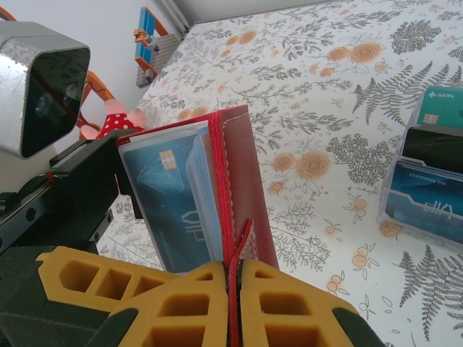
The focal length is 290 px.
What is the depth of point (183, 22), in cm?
81.1
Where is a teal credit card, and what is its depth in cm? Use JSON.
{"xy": [443, 101], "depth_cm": 25.2}
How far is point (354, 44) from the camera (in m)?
0.429
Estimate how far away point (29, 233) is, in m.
0.128
